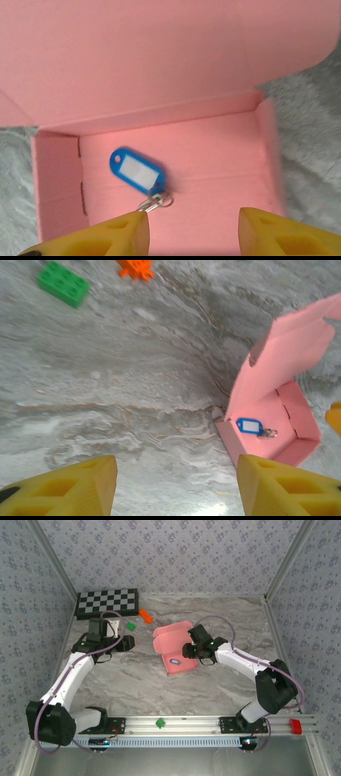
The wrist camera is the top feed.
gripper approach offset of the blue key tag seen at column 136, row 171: 3.5in.
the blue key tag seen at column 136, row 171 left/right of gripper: Left.
